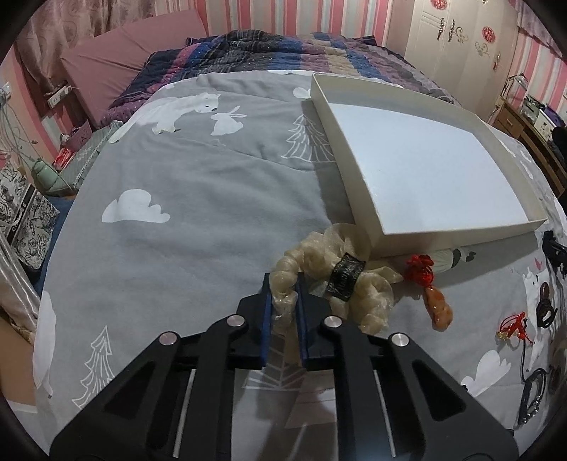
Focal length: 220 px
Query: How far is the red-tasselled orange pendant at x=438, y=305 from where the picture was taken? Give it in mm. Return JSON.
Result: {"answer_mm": 108}
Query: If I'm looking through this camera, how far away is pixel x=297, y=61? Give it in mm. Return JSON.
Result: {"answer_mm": 972}
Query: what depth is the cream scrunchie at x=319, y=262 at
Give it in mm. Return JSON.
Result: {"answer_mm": 108}
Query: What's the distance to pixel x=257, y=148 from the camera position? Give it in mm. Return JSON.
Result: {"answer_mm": 182}
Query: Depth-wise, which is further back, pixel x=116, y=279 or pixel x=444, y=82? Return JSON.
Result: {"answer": "pixel x=444, y=82"}
